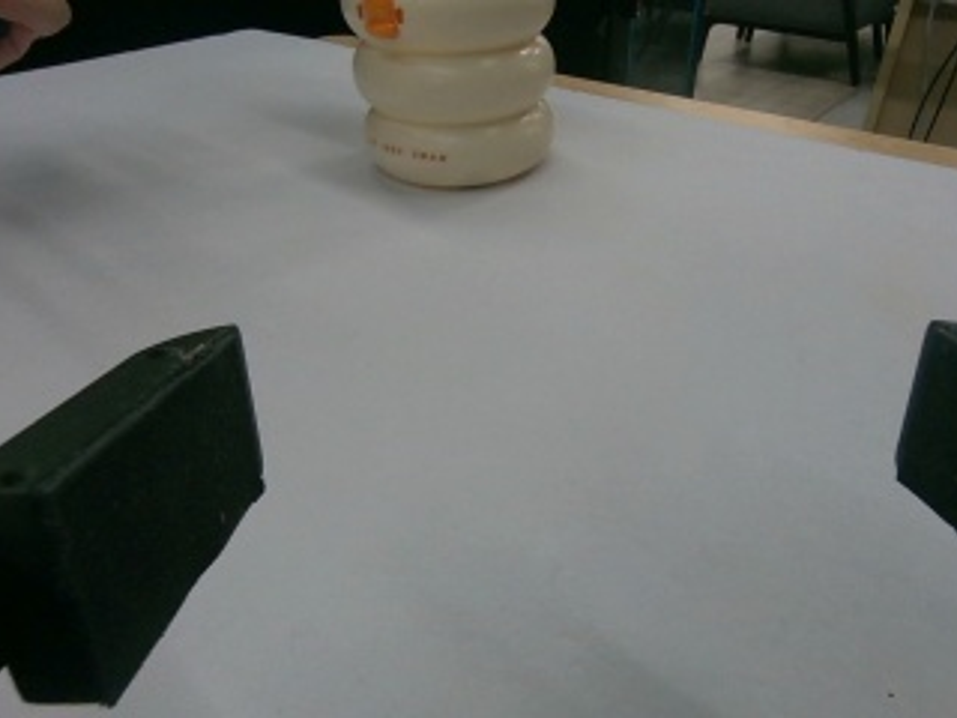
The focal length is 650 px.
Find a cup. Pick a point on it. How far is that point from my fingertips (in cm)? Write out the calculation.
Where the fingertips would meet: pixel (582, 396), depth ≈ 11.2 cm
Cup: pixel (459, 91), depth ≈ 30.2 cm
Ahead = object depth − fingertip depth = 30.2 − 11.2 = 19.0 cm
Right of the fingertips ≈ -4.2 cm
Down from the fingertips ≈ -13.1 cm
Total distance = √(ahead² + right² + down²) = √(19.0² + (-4.2)² + (-13.1)²) = 23.5 cm
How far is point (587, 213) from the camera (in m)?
0.315
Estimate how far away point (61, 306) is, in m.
0.254
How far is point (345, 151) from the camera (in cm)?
38.7
